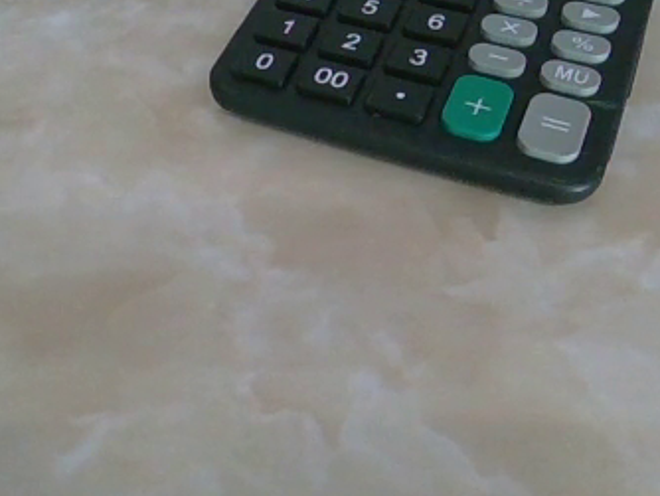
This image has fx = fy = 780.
viewer distance to the surface at (200, 40) ... 27.5 cm.
the surface at (107, 64) distance from lens ... 26.3 cm.
depth reading for the surface at (244, 159) ... 23.2 cm.
farther from lens, the surface at (534, 463) or the surface at (508, 64) ... The surface at (508, 64).
depth of the surface at (459, 348) ... 19.0 cm.
the surface at (362, 170) depth ... 23.0 cm.
estimated 3D distance, the surface at (362, 170) to the surface at (244, 159) ... 3.5 cm.
